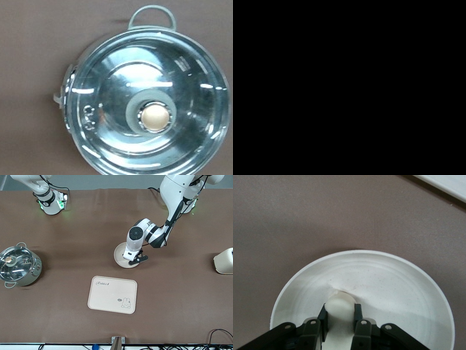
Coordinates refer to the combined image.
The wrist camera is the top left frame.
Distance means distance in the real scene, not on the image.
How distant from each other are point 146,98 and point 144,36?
0.321 ft

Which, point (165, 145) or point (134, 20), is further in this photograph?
point (134, 20)

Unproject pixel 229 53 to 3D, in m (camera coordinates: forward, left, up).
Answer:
(0.652, -0.205, 0.062)

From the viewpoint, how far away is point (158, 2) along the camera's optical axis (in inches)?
24.69

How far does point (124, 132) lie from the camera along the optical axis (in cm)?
58.8

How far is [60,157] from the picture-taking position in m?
0.640

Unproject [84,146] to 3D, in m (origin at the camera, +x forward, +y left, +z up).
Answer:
(0.512, 0.050, -0.090)

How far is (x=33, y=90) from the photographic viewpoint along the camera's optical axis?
0.620 metres

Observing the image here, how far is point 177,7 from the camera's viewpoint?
632mm

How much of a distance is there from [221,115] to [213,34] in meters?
0.183

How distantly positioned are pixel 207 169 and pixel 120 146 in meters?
0.205

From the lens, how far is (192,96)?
570 mm

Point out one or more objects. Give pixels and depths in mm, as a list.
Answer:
- pot (151, 118): 462 mm

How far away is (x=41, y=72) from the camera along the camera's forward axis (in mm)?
618

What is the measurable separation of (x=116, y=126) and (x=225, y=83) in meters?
0.188

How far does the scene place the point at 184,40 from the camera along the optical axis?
19.68 inches

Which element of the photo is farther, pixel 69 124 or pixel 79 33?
pixel 79 33

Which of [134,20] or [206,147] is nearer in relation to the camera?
[206,147]
